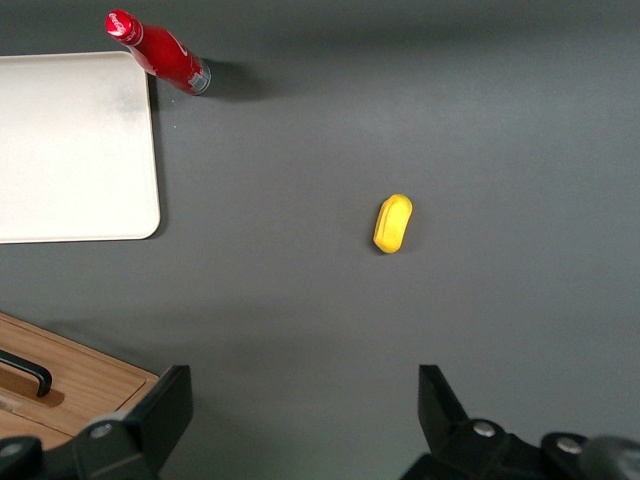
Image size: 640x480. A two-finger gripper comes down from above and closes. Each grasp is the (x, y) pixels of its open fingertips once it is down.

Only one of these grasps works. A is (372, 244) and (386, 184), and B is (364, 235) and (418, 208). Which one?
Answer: B

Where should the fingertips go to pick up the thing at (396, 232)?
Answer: [[371, 216], [408, 227]]

